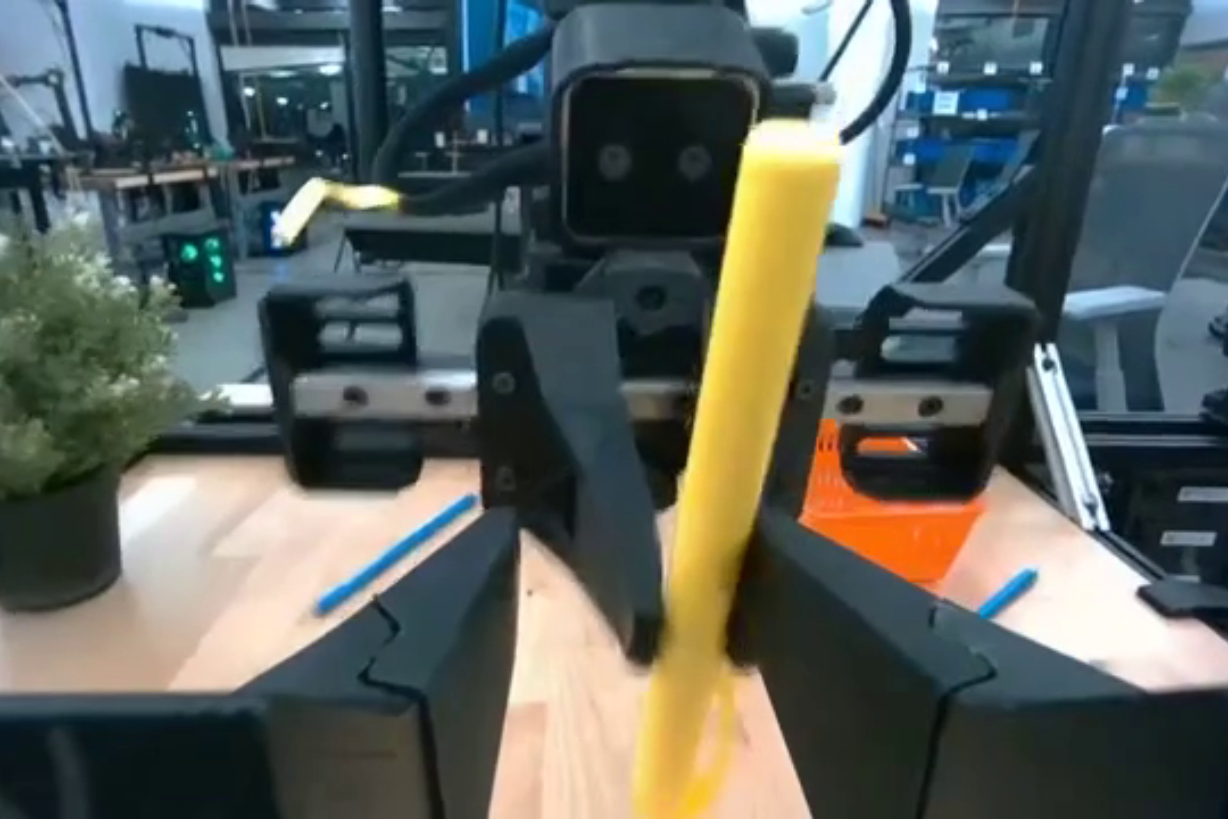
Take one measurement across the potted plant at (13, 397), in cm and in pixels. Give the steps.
Real span ≈ 21.0 cm
Edges: (13, 228), (13, 608)
Span in the image = 608 − 228 = 380 px
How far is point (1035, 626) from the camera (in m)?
0.412
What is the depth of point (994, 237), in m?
0.559
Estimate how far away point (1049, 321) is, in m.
0.574
